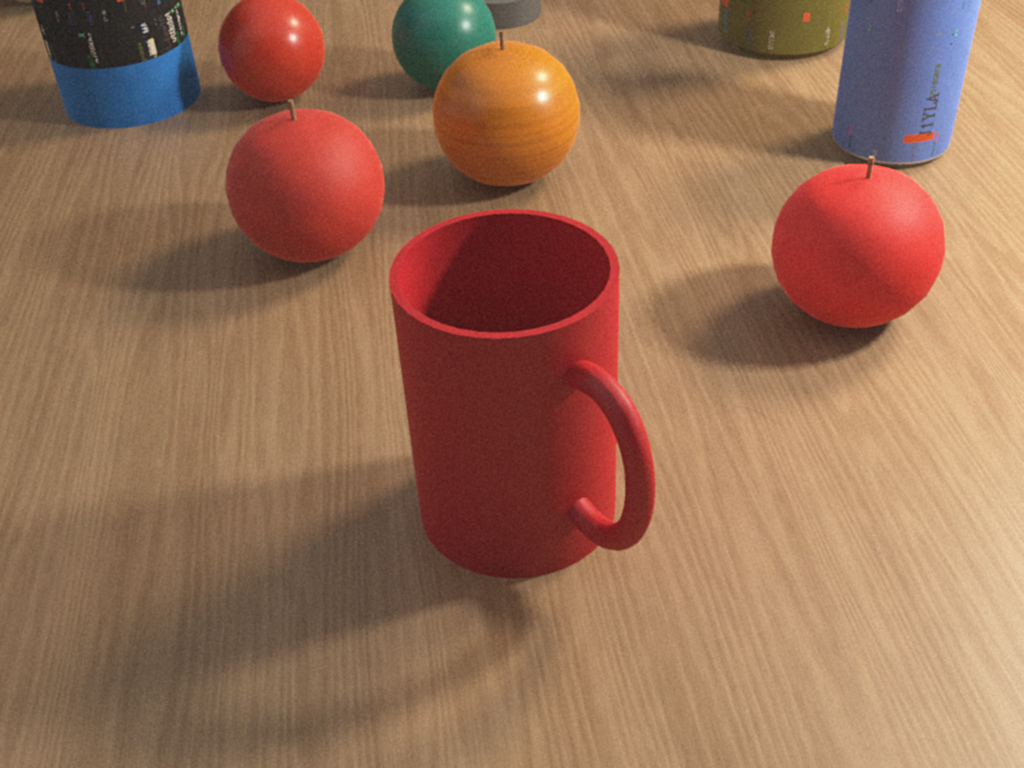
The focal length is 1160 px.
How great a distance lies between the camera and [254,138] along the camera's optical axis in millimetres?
563

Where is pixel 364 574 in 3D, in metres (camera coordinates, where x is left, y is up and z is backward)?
(0.055, -0.072, -0.434)

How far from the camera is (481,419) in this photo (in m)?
0.381

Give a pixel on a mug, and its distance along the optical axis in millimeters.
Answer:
[518,393], 373 millimeters

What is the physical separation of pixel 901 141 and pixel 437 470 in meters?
0.370

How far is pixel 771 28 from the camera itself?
0.750m

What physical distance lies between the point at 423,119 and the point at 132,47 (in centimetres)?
18.1

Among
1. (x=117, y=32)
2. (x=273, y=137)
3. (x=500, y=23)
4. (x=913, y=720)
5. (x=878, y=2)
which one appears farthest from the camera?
(x=500, y=23)

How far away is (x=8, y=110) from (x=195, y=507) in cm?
42.5

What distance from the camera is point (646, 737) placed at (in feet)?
1.230

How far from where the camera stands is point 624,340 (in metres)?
0.539

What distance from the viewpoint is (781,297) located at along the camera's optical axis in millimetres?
559

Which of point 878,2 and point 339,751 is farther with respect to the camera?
point 878,2

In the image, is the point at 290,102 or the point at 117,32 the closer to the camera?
the point at 290,102

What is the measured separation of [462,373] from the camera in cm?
37.1

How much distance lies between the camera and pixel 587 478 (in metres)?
0.411

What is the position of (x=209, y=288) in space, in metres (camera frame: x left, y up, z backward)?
(0.154, 0.049, -0.587)

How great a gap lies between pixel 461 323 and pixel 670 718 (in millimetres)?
163
